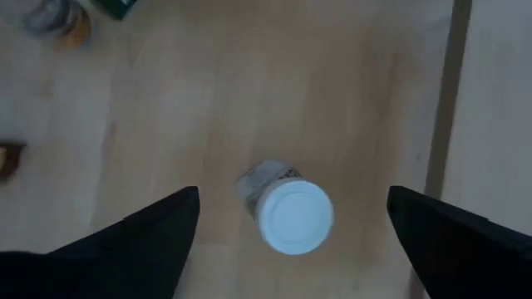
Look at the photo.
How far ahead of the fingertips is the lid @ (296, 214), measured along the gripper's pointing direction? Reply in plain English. The along-axis distance from the fingertips to the lid @ (296, 214) works out to 0.044 meters.
